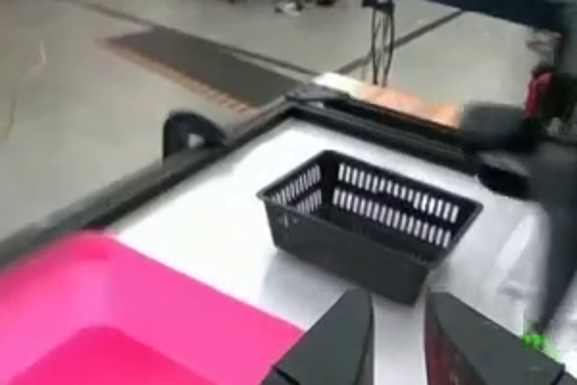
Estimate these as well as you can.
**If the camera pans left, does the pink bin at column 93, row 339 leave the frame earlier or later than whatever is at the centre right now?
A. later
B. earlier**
A. later

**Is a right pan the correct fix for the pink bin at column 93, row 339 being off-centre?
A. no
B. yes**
A. no

